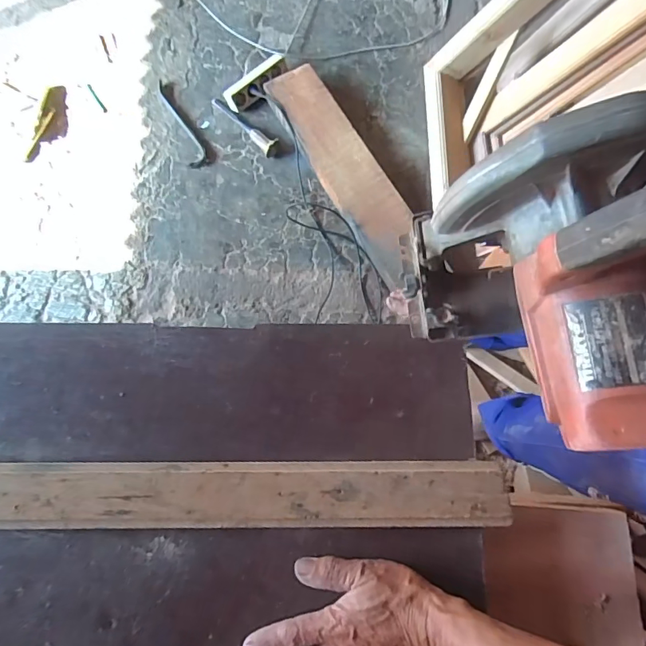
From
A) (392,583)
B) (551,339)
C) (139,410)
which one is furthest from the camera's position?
(139,410)

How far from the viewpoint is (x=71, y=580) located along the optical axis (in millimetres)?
407

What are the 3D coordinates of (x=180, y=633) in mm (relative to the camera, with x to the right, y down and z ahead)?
(-127, 278, 401)

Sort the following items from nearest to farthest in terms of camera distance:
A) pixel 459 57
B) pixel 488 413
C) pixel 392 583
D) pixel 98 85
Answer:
1. pixel 392 583
2. pixel 488 413
3. pixel 459 57
4. pixel 98 85

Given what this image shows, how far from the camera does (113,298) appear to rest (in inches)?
46.69

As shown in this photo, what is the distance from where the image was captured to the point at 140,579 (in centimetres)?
40.9

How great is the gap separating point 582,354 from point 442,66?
1154mm

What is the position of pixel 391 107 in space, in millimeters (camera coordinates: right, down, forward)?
(200, -629, 1307)

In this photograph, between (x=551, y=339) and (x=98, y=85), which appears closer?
(x=551, y=339)

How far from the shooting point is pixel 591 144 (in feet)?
0.917

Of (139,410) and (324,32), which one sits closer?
(139,410)

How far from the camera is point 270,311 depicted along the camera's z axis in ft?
3.909

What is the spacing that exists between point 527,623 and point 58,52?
168.1 cm

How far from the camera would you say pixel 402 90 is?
1.317 meters

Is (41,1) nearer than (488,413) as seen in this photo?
No

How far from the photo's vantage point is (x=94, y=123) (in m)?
1.291

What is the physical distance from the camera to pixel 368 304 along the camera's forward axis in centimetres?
119.5

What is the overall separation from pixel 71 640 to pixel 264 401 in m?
0.265

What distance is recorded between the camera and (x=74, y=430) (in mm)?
437

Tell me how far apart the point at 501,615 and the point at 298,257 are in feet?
3.075

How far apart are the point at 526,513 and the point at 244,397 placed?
31.0cm

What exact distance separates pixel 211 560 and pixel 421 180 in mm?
1094

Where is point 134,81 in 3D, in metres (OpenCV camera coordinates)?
(-0.550, -0.705, 1.306)
